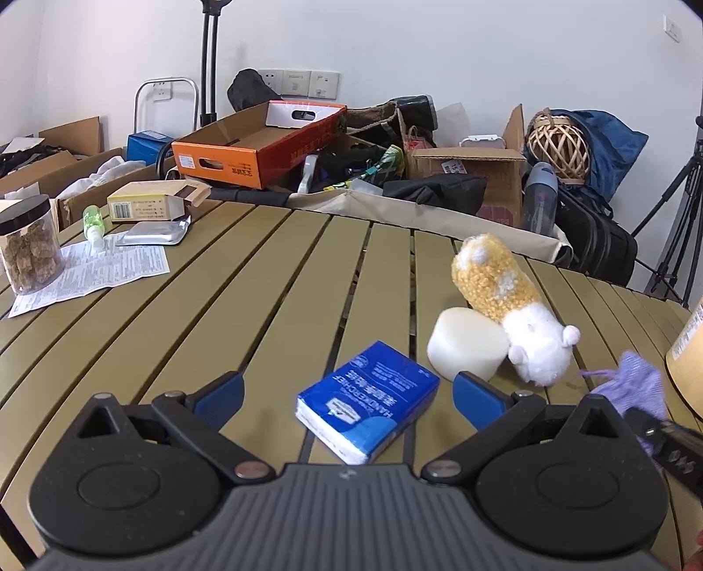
> Report the depth value at the point at <277, 115>.
A. 290 centimetres B. 74 centimetres C. 575 centimetres D. 147 centimetres
B.
> Tell me which of the point at <541, 326> and the point at <77, 251> is more distant from the lens.
A. the point at <541, 326> B. the point at <77, 251>
B.
> The point at <340, 241>: how much farther than the point at <396, 333>?
A. 9 centimetres B. 13 centimetres
B.
